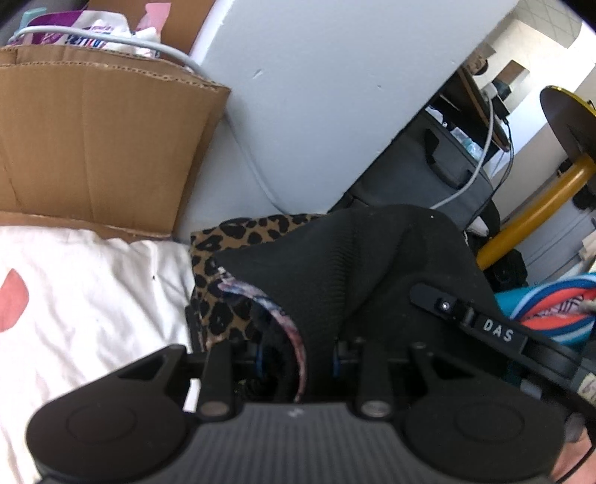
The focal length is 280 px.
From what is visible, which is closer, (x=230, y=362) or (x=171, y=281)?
(x=230, y=362)

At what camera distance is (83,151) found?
18.0 cm

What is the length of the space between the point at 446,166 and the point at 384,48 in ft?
1.23

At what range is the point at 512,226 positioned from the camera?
692mm

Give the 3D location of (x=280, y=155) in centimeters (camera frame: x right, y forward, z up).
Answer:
(-1.7, 27.5, 10.9)

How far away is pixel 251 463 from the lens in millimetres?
40

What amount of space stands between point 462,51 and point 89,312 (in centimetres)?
45.3

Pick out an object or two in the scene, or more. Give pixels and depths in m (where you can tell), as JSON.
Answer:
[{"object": "leopard-print fabric", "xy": [212, 242], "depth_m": 0.256}, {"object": "brown cardboard box", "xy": [97, 142], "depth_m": 0.176}, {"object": "black waffle-knit garment", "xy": [358, 268]}]

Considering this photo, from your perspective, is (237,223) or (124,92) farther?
(237,223)

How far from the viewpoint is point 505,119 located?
460 millimetres

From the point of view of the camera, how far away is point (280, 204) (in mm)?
319

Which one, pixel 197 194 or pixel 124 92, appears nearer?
pixel 124 92

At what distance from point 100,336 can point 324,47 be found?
1.078 feet

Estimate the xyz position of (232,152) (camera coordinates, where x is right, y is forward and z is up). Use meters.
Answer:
(-0.066, 0.260, 0.108)

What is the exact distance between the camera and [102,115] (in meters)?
0.16

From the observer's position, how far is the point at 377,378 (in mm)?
70

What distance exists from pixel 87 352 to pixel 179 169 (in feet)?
0.60

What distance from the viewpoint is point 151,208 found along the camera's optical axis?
0.836 ft
